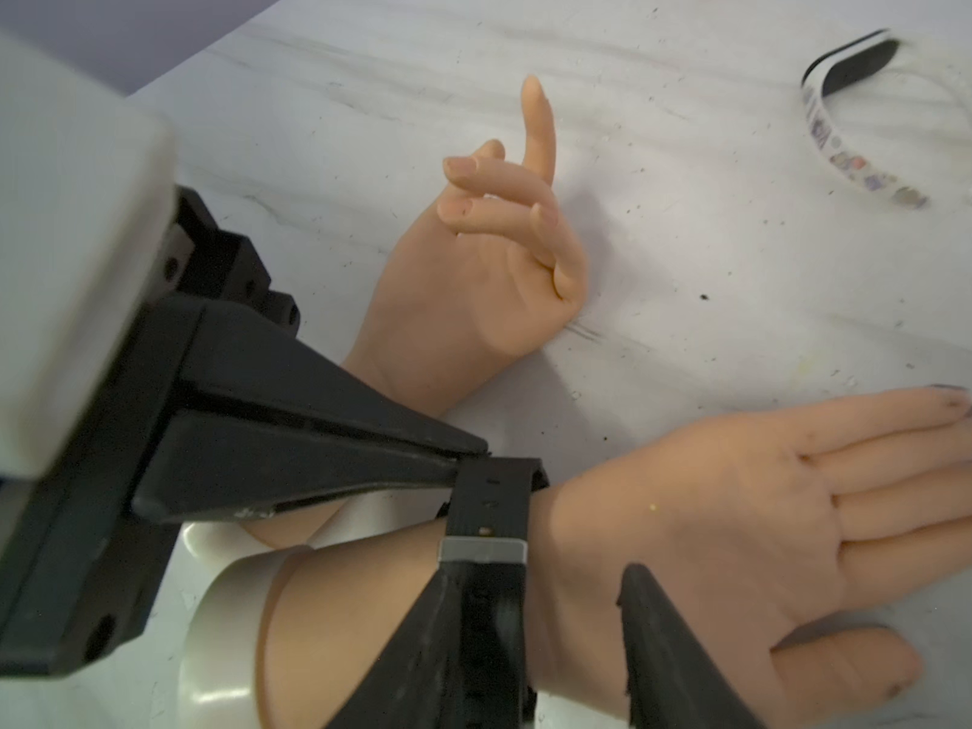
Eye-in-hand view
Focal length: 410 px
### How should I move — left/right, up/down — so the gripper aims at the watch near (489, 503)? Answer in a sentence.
Pointing the fingers straight at the watch near (489, 503) calls for a shift of 13 mm to the left and 9 mm up.

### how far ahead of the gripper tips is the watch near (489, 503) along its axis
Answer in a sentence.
The remaining forward travel before the fingers are even with the watch near (489, 503) is 17 mm.

